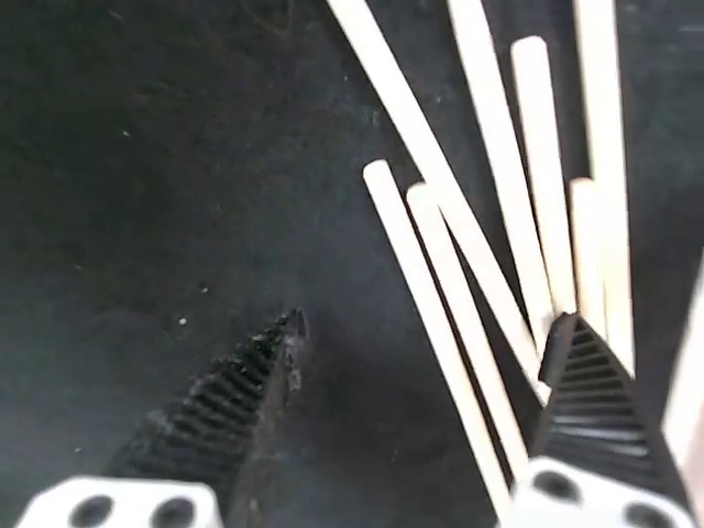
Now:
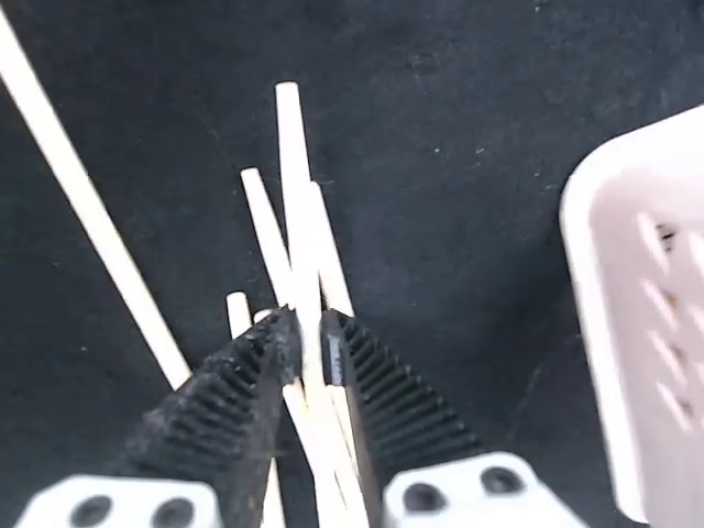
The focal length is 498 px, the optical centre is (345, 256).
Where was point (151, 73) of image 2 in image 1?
out of view
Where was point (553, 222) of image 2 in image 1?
out of view
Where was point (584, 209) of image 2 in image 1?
out of view
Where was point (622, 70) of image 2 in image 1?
out of view
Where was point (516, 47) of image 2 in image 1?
out of view
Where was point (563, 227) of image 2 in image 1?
out of view
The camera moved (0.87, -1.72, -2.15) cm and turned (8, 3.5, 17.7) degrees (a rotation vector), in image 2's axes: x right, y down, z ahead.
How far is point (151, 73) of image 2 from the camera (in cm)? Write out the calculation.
Match in image 1: out of view, so can't triangulate
Estimated depth ≈ 11.2 cm
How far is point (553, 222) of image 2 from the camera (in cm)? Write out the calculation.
Match in image 1: out of view, so can't triangulate
Estimated depth ≈ 13.7 cm
